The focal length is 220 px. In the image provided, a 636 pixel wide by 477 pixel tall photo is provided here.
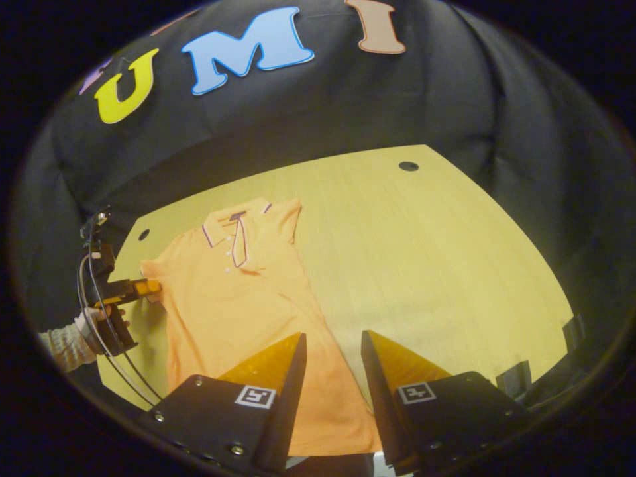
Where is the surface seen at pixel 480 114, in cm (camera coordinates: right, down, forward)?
(50.9, -46.3, 40.6)

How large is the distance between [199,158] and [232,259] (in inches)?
17.00

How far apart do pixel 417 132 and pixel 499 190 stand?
13.75 inches

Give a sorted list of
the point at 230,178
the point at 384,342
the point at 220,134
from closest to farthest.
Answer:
the point at 384,342
the point at 220,134
the point at 230,178

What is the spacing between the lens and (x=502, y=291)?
21.3cm

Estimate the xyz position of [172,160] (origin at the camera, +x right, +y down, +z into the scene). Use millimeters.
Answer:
(-485, -294, 534)

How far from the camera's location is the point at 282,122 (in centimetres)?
52.0

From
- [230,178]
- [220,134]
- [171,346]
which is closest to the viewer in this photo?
[171,346]

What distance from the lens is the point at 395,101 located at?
0.480 meters

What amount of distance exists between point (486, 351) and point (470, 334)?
39 mm

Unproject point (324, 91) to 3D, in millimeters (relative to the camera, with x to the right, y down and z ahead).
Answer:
(9, -472, 459)

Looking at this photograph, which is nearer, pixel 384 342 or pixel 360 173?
pixel 384 342

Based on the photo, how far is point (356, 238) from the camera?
35.7cm

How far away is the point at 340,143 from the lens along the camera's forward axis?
58.8cm

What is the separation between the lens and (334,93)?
467mm

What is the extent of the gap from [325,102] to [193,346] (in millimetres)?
711

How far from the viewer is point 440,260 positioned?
28.4 cm

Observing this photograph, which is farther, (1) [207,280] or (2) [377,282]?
(1) [207,280]

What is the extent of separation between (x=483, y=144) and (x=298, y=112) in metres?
0.604

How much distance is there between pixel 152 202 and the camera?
2.095 feet

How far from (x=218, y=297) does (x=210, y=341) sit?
8.9 centimetres

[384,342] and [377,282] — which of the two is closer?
[384,342]

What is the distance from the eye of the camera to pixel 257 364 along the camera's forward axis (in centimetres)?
9.6
